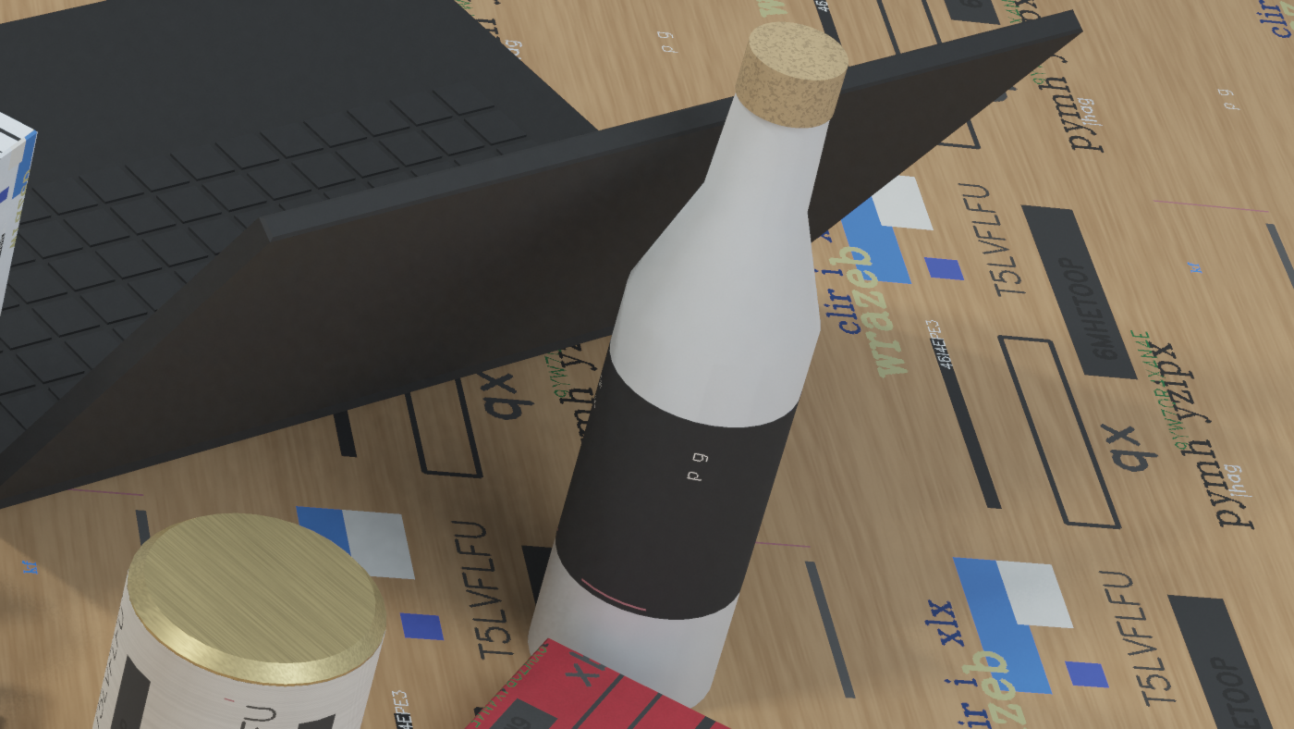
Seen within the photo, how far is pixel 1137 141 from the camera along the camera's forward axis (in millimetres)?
2099

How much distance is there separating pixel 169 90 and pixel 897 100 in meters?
0.30

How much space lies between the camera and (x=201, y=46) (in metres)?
1.98

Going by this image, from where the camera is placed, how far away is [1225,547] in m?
1.90

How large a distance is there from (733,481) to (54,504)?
8.79 inches

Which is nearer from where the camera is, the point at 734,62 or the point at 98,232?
the point at 98,232

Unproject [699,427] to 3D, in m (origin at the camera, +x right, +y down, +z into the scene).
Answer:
(0.016, 0.019, 1.689)

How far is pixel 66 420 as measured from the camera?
1.70m

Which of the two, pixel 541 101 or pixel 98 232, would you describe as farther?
pixel 541 101

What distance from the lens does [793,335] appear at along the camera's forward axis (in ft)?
5.52

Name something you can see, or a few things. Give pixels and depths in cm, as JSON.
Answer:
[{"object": "laptop", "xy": [363, 268], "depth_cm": 167.9}]

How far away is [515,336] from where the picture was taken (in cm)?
186.0

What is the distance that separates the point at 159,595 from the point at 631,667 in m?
0.22

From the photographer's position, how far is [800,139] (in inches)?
64.93

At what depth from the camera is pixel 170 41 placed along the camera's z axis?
198.0cm

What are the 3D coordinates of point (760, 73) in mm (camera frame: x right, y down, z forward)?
(33, -84, 1640)

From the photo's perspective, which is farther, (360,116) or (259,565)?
(360,116)

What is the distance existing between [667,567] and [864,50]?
43.2cm
